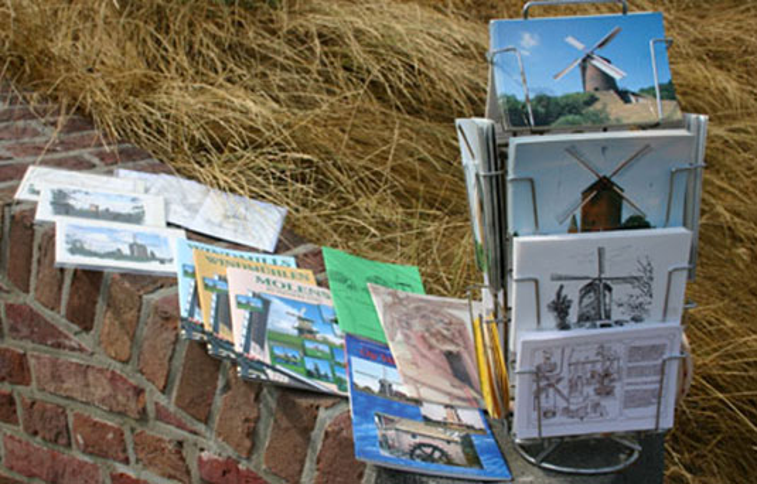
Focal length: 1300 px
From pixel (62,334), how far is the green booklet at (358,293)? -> Roughly 0.4 meters.
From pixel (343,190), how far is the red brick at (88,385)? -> Roughly 0.5 meters.
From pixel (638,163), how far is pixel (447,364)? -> Roughly 0.3 meters.
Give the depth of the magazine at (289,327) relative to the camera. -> Roughly 1.3 meters.
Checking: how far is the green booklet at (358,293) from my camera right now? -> Roughly 1.4 meters.
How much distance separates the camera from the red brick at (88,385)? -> Roughly 1.5 meters.
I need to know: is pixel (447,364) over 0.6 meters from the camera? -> Yes.
